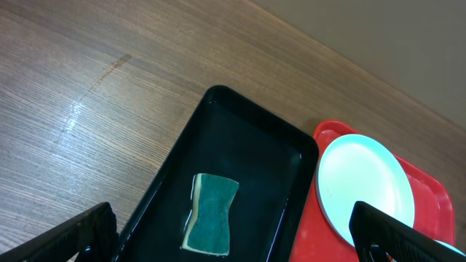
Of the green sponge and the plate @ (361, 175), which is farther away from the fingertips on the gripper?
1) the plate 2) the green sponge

1

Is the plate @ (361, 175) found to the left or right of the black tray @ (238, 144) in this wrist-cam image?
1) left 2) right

2

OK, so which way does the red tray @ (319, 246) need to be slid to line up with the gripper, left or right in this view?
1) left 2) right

1

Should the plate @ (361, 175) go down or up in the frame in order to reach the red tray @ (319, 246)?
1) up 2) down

2

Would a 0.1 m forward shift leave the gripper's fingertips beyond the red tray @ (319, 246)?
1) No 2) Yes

1

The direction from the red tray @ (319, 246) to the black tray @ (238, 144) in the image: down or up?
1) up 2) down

1

